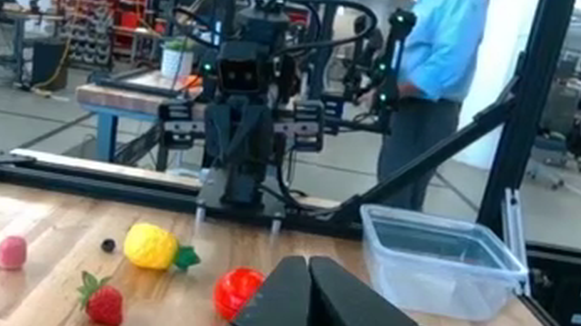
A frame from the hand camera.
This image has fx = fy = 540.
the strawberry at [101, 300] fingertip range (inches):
15.6
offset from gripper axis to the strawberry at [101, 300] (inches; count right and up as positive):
-6.1, -7.6
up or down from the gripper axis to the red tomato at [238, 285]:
down
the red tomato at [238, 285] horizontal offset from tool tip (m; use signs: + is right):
-0.038
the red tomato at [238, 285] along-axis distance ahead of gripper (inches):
13.5
